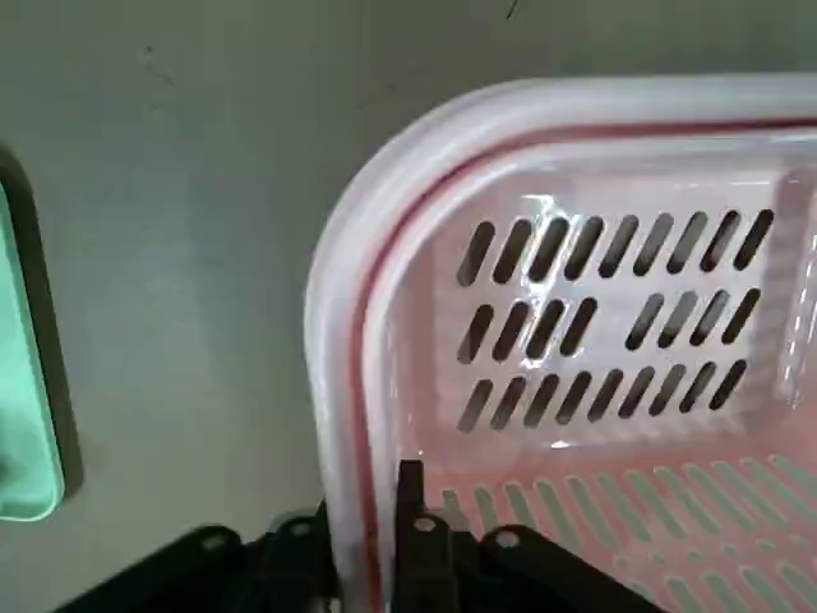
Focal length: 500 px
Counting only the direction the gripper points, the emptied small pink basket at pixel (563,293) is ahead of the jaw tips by 10 centimeters.
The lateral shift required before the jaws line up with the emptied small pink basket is 9 centimeters to the right.
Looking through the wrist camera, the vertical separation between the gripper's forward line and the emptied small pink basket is 5 centimeters up.
